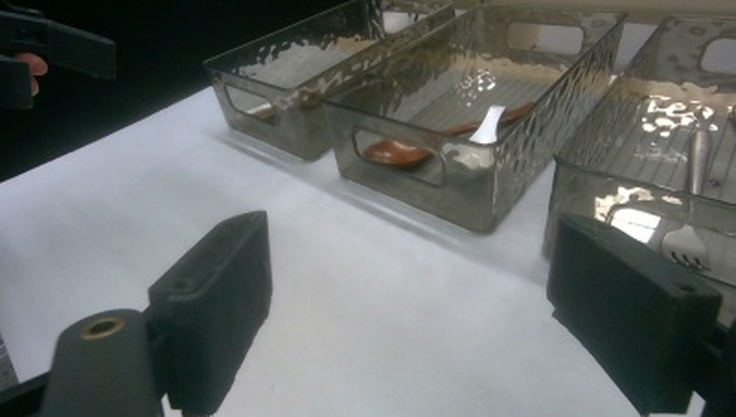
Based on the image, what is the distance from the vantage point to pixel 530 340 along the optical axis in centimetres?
21.9

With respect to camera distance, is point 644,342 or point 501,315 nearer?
point 644,342

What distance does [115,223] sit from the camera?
0.36m

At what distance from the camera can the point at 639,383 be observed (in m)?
0.07

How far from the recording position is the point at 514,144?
25.3cm

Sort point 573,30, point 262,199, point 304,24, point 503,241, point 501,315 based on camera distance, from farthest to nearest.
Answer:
point 304,24, point 573,30, point 262,199, point 503,241, point 501,315

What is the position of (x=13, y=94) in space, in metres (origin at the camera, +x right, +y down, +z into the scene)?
(-0.174, -0.056, 0.198)

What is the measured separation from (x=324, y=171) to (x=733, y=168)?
0.33 meters

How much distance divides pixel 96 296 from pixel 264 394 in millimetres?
168

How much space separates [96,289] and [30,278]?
2.77 inches

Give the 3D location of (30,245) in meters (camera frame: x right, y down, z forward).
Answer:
(-0.300, 0.033, 0.356)

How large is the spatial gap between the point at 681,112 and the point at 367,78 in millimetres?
288

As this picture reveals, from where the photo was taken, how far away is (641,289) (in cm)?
6.8

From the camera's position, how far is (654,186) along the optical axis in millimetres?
185

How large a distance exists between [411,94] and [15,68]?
0.30 metres

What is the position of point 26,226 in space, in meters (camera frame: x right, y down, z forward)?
(-0.321, 0.017, 0.378)

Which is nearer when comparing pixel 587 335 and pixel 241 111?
pixel 587 335

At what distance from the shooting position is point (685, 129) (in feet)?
1.11

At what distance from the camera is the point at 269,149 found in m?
0.42

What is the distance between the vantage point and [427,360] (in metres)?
0.22

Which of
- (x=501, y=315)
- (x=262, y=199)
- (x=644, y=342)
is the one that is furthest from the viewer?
(x=262, y=199)

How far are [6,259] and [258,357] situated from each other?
0.27 m

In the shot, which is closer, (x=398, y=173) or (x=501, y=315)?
(x=501, y=315)
